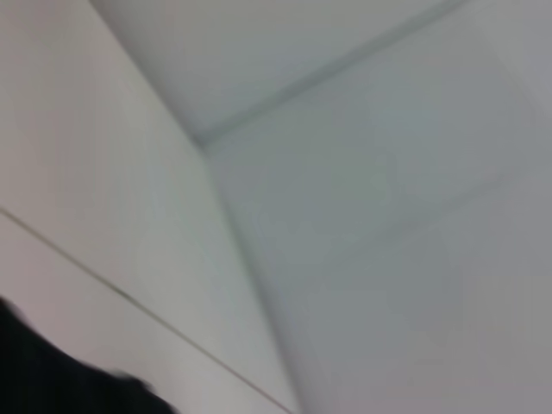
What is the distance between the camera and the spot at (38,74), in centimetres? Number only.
48.2
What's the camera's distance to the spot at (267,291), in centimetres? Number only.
89.4
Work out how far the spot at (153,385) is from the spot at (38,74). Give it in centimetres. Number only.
29.5
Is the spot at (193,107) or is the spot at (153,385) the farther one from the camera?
spot at (193,107)
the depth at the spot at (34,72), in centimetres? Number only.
47.4
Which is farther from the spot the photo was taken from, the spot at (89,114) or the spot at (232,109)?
spot at (232,109)
